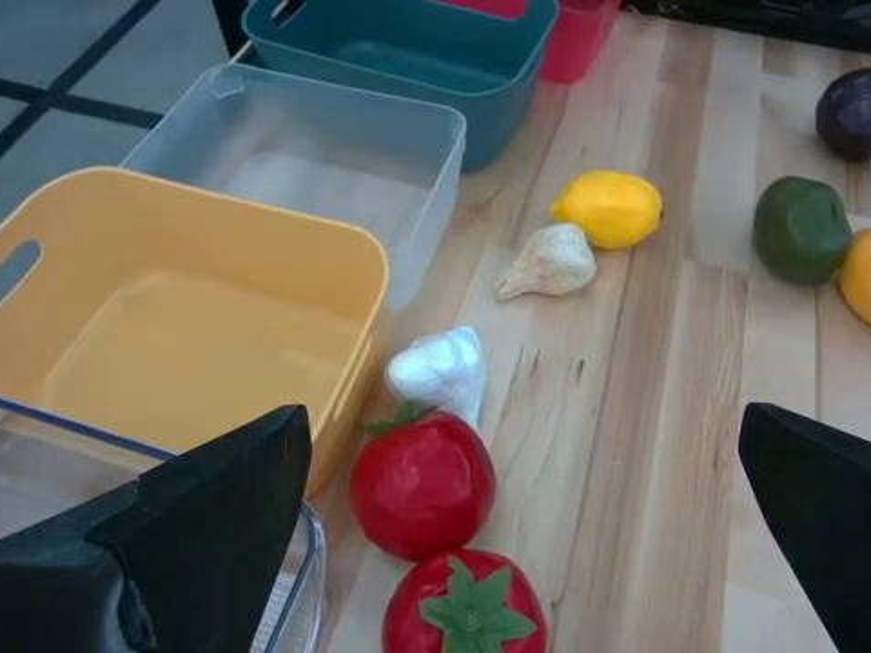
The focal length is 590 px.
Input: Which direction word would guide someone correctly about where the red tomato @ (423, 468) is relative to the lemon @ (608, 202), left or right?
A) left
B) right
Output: A)
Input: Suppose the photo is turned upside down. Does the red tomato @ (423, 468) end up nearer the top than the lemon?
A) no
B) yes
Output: B)
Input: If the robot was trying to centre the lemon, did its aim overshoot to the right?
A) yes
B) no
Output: B)
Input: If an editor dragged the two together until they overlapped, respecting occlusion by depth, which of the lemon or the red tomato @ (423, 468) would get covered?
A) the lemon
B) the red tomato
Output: A)
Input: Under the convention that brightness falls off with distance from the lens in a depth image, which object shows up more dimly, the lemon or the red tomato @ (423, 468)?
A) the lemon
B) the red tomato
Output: A)
